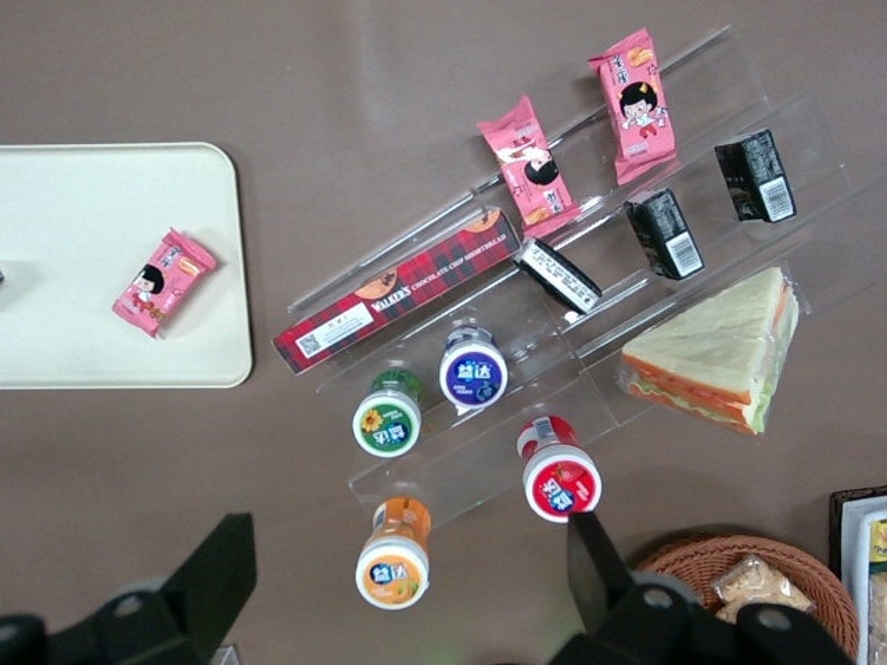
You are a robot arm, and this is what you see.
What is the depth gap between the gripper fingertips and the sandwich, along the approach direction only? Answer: ~0.214 m.
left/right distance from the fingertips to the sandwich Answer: Right 0.188 m.
